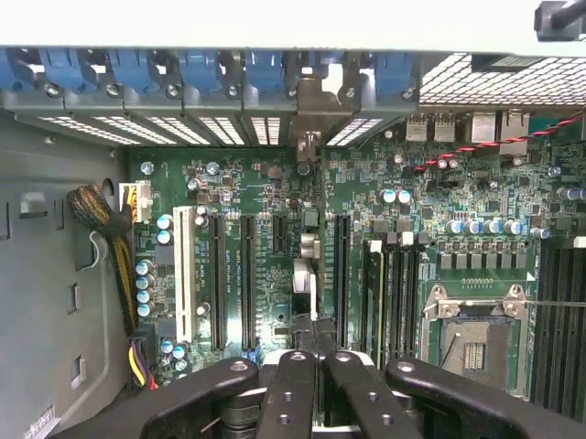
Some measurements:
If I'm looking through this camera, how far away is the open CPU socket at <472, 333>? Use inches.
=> 9.8 in
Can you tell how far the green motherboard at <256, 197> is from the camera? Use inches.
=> 9.2 in
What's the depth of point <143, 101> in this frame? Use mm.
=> 123 mm
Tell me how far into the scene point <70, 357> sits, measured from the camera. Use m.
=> 0.175 m
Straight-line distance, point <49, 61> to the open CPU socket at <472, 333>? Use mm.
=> 273 mm
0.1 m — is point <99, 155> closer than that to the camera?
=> no
